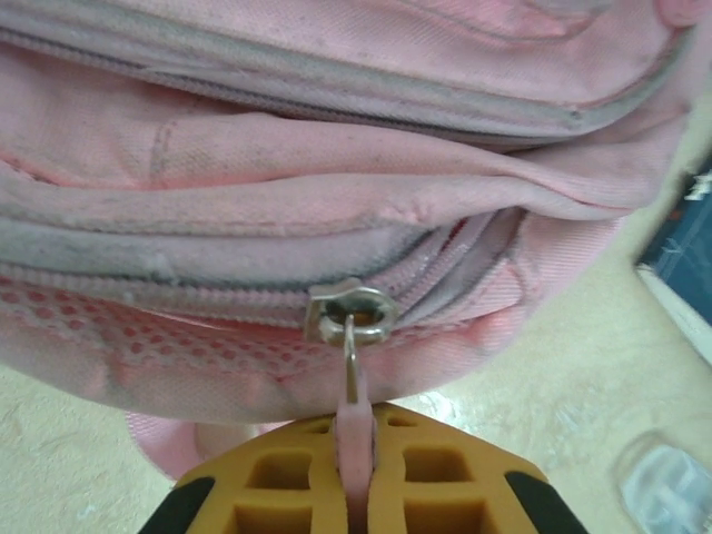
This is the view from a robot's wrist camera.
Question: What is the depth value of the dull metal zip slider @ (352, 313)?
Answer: 0.073 m

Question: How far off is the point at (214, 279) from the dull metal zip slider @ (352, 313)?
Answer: 0.023 m

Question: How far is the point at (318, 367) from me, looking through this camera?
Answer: 0.079 m

